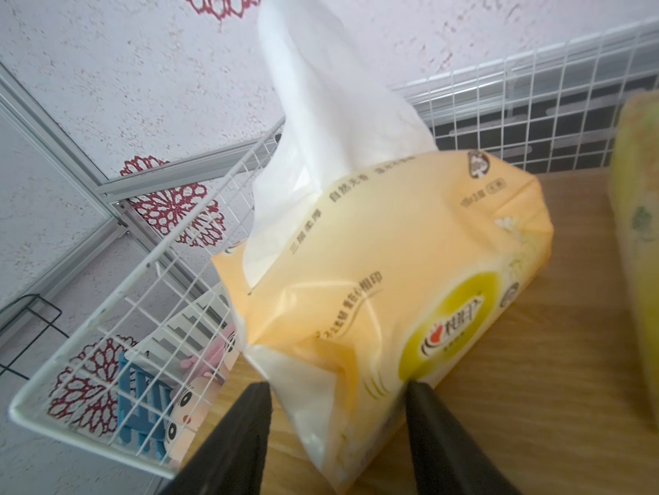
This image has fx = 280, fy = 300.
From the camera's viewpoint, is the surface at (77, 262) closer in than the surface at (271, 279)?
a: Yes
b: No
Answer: b: No
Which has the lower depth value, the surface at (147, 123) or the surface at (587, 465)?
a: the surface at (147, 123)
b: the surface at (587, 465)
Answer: b: the surface at (587, 465)
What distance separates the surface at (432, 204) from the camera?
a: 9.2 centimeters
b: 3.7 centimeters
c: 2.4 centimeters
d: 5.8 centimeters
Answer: a: 9.2 centimeters
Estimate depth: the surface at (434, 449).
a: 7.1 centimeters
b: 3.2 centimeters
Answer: a: 7.1 centimeters
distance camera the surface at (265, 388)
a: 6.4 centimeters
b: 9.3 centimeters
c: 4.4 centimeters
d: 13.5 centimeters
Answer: b: 9.3 centimeters
